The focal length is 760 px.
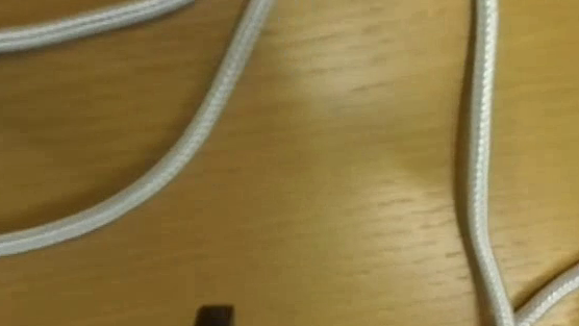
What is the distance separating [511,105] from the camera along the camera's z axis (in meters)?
0.228

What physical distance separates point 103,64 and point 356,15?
0.071 m

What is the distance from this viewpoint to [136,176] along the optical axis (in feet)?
0.724

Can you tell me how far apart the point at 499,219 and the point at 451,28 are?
6.1 centimetres

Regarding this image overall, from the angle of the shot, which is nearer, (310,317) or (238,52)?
(238,52)

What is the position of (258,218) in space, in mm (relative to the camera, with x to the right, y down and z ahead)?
(-9, 17, 227)

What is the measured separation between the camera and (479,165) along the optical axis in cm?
22.5

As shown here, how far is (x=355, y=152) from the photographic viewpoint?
0.740ft

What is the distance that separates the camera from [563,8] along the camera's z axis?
222mm

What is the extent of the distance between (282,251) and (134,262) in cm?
4.4

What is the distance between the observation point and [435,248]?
236 mm

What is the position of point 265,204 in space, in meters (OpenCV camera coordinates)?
(-0.007, 0.013, 0.227)

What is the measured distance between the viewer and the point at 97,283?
22.6 cm

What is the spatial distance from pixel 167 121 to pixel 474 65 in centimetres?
8.9

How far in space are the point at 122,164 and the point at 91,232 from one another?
23 mm

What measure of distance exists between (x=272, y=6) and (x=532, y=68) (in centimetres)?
7.8

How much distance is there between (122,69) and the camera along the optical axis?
21.4 centimetres

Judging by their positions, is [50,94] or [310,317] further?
[310,317]

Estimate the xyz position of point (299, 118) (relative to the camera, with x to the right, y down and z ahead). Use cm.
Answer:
(0.3, -1.3, 22.1)

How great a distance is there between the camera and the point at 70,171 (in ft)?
0.715
